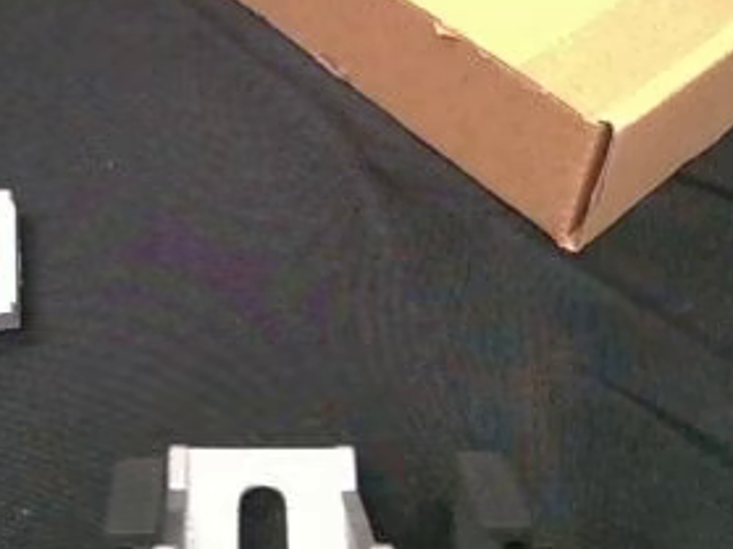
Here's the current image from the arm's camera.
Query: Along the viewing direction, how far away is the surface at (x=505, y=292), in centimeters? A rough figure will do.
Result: The surface at (x=505, y=292) sits about 24cm away.
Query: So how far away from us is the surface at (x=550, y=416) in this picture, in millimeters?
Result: Depth: 220mm.
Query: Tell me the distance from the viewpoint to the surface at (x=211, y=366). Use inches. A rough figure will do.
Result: I'd estimate 9in.
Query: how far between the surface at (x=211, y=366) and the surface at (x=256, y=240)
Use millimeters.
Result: ~34mm
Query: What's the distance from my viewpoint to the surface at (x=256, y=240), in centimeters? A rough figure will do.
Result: About 24cm.
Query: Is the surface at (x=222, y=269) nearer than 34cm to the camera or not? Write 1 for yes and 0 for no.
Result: 1
